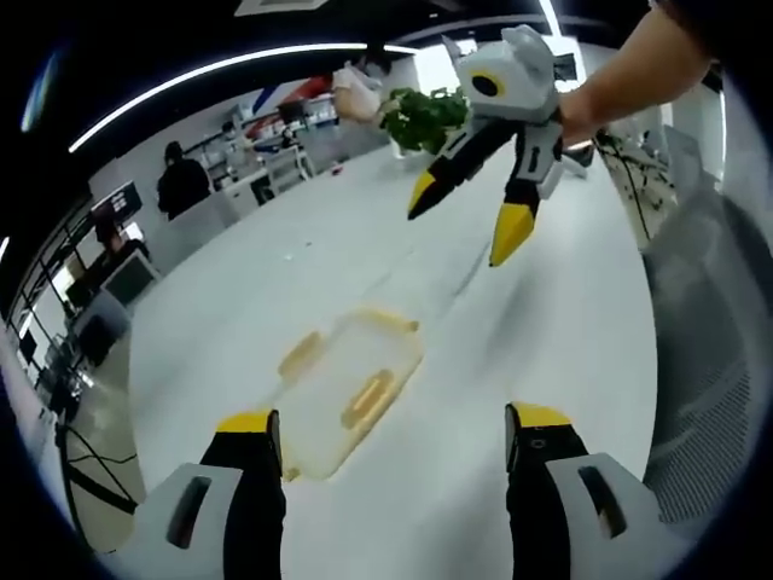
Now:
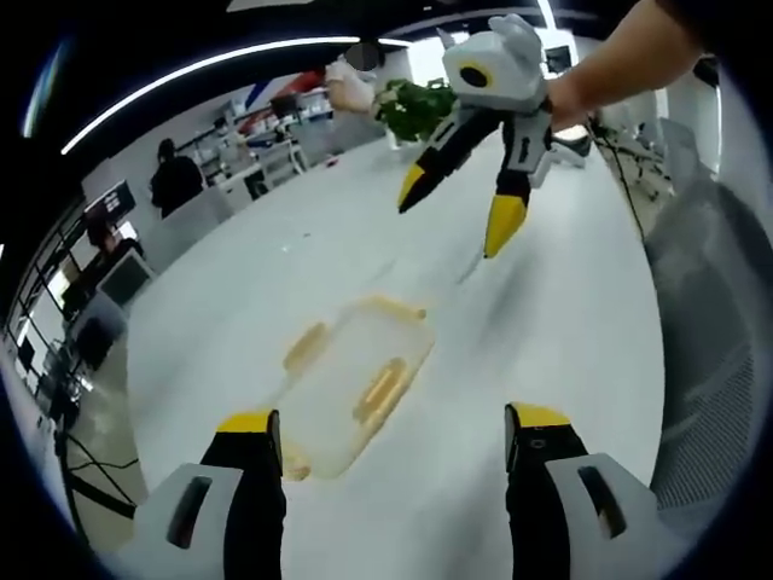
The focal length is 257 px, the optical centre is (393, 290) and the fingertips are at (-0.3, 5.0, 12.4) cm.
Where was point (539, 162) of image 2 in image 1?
[548, 172]
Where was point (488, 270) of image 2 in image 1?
[486, 280]
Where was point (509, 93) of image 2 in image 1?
[519, 103]
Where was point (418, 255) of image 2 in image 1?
[416, 266]
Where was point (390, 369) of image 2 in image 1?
[378, 379]
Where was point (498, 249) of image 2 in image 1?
[505, 257]
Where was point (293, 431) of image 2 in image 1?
[287, 434]
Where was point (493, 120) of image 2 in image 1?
[507, 130]
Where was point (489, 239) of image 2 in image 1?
[496, 247]
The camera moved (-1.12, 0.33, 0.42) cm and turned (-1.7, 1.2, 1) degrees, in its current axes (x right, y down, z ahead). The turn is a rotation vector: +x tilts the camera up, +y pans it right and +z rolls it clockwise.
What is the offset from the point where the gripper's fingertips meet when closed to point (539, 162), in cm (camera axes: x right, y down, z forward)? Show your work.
Match in image 1: (548, 172)
Lens distortion: too large to triangulate
Depth by eye ≈ 15.1 cm
Right of the camera ≈ 10.8 cm
Down from the camera ≈ -9.5 cm
From the fingertips = (right, down, depth) - fingertips = (10.8, -9.5, 15.1) - (-0.3, 5.0, 12.4) = (11.1, -14.5, 2.7) cm
If I closed now, would that point be between the fingertips? no
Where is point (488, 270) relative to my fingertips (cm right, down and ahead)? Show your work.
Match in image 1: (486, 280)
Lens distortion: too large to triangulate
Depth by eye ≈ 29.7 cm
Right of the camera ≈ 11.6 cm
Down from the camera ≈ -2.5 cm
From the fingertips = (right, down, depth) - fingertips = (11.6, -2.5, 29.7) - (-0.3, 5.0, 12.4) = (11.9, -7.5, 17.3) cm
If I closed now, would that point be between the fingertips? no
